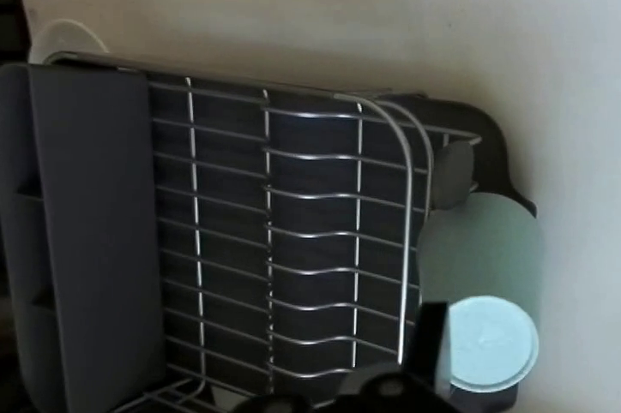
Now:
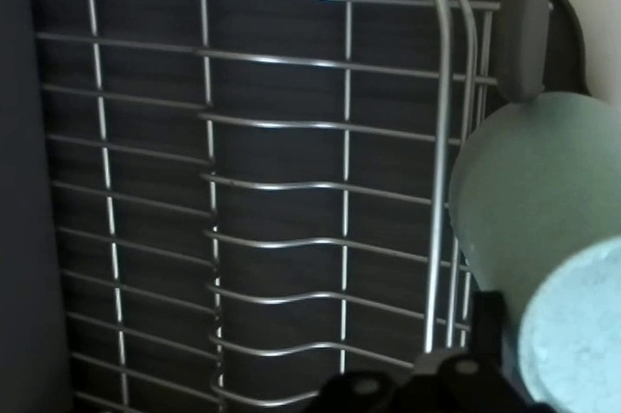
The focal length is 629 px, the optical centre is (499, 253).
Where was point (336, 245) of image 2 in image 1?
[351, 272]
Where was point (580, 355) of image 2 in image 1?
[455, 354]
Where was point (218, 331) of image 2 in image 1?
[270, 325]
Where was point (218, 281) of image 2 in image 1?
[271, 293]
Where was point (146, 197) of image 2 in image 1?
[223, 232]
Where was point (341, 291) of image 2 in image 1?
[354, 302]
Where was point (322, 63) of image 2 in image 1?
[342, 157]
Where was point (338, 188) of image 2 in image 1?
[352, 235]
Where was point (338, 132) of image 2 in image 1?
[353, 199]
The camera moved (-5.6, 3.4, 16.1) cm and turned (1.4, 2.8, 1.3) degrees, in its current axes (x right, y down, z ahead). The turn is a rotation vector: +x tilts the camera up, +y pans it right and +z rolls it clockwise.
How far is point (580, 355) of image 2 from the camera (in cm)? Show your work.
In image 1: (455, 354)
Lens distortion: small
Without the rotation = (455, 354) rotated by (-1.4, -2.8, -1.3) degrees = (426, 372)
Parallax in x = 426 − 580 = -154 px
Pixels from centre = 426 − 499 = -73 px
Depth = (focal length × move right − pixels from centre × move ahead) / parallax = (629 × (-5.6) − (-73) × 16.1) / (-154) = (-3522.4 − (-1175.3)) / (-154) = -2347.1 / (-154) = 15.2 cm
